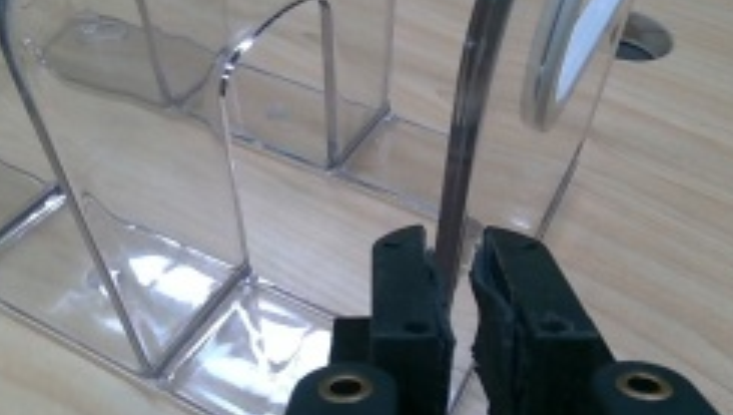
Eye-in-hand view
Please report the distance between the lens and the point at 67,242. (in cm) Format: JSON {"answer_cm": 22.5}
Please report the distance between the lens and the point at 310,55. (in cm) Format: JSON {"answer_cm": 30.7}
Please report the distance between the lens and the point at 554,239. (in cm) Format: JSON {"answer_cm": 22.8}
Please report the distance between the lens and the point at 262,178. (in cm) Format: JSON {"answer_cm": 24.9}
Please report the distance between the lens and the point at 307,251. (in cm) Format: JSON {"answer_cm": 22.3}
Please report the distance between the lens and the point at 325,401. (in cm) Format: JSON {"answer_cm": 6.6}
